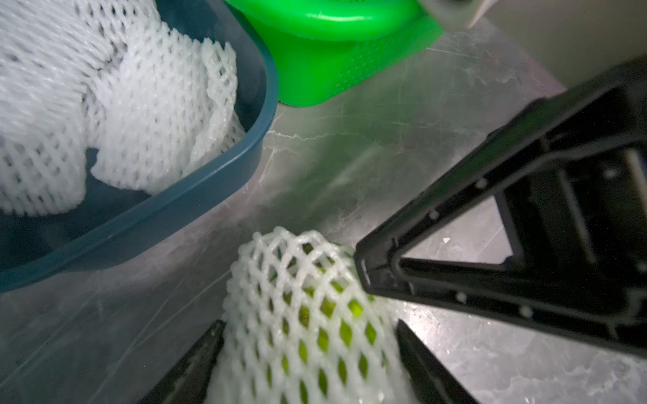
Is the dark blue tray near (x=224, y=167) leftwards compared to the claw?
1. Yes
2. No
1. Yes

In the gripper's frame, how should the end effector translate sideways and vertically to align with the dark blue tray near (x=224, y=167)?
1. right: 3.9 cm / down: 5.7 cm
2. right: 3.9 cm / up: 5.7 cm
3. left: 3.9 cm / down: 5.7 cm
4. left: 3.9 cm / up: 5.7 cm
4. left: 3.9 cm / up: 5.7 cm

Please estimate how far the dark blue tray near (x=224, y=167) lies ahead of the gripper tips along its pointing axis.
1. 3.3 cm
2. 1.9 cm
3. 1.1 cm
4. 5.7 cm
1. 3.3 cm

